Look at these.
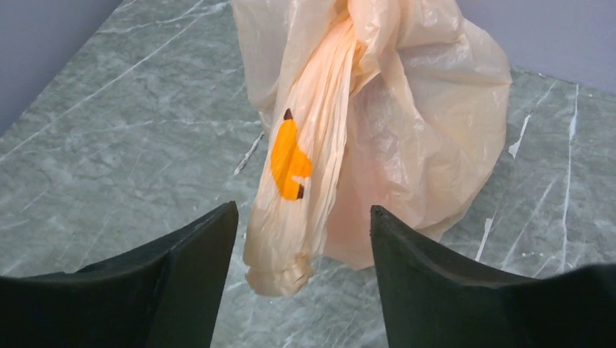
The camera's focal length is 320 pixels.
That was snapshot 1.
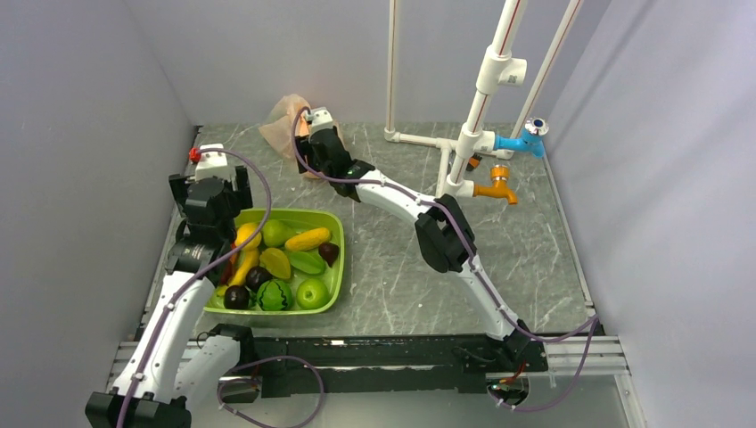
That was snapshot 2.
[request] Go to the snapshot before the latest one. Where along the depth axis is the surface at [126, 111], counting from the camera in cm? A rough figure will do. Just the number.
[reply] 36
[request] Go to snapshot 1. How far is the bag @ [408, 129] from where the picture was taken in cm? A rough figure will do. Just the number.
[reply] 18
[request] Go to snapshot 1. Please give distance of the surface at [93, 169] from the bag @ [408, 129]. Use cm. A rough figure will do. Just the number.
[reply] 32
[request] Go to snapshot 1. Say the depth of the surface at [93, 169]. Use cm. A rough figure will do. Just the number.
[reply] 34
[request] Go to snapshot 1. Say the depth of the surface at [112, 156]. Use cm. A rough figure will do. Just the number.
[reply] 34
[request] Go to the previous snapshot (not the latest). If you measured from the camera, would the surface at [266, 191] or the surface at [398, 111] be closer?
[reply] surface at [266, 191]
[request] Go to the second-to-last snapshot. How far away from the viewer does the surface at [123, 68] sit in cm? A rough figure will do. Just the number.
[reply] 38
